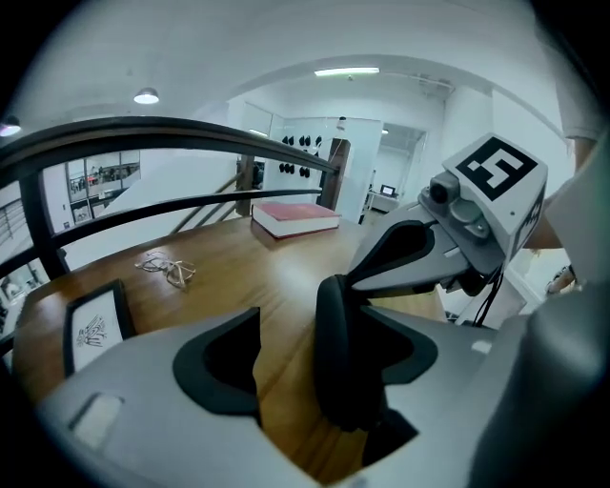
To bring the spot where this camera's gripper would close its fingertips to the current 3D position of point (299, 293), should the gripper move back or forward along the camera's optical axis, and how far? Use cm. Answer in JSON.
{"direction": "forward", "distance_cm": 10.6}

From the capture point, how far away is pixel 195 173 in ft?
4.801

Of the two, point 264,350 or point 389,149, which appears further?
point 389,149

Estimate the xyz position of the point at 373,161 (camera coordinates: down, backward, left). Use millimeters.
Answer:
(-1709, -2703, -1433)

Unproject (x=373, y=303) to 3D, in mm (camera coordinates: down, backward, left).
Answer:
(106, -217, -112)

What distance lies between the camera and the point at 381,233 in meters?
0.141

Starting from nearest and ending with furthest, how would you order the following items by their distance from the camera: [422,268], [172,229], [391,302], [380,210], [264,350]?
1. [422,268]
2. [264,350]
3. [391,302]
4. [172,229]
5. [380,210]

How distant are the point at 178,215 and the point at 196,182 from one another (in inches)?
19.19

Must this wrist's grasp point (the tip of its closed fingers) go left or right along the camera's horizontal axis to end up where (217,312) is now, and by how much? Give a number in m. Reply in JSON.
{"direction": "left", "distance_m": 0.121}

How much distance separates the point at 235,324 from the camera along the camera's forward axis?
0.060 meters

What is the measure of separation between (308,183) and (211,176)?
2404mm

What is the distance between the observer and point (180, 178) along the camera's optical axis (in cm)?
133.0

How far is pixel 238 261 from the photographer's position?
0.254 meters

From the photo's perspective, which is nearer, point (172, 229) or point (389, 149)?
point (172, 229)

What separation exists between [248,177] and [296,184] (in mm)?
1902

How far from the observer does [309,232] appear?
1.435 feet

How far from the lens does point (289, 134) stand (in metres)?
3.389

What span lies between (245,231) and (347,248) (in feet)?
0.943

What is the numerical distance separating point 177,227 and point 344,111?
12.718 feet

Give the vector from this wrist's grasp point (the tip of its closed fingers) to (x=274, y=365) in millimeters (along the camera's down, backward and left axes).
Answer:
(73, -6, 41)

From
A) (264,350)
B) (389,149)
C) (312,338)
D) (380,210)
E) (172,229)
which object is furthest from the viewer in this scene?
(380,210)

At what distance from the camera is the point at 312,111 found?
285.5cm

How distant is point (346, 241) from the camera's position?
436 mm

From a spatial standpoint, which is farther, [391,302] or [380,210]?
[380,210]

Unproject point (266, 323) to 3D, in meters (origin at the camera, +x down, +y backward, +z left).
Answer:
(0.102, -0.159, 0.049)

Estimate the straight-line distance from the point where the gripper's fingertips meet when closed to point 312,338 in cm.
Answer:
7.6

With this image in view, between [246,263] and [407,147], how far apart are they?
4.773m
